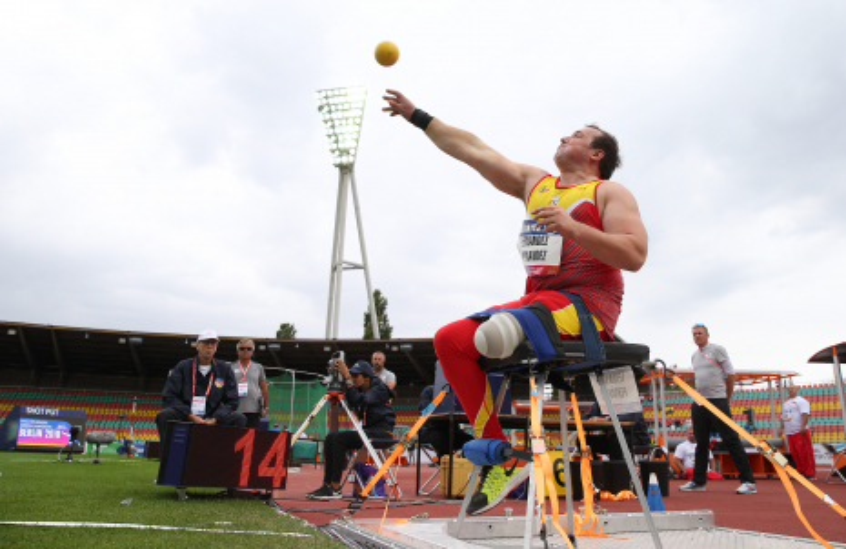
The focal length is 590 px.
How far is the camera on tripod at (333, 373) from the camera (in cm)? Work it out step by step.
Edges: (334, 351), (336, 391)
Real size: about 36.5 cm
Size in pixels = sqrt((336 - 334)^2 + (391 - 351)^2) = 40 px
Depth = focal length * real size / size in pixels = 590 * 36.5 / 40 = 538.4 cm
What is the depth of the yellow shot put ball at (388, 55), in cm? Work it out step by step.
Edges: (386, 40), (386, 67)
Real size: about 14.8 cm
Size in pixels = 67 - 40 = 27 px
Depth = focal length * real size / size in pixels = 590 * 14.8 / 27 = 323.4 cm
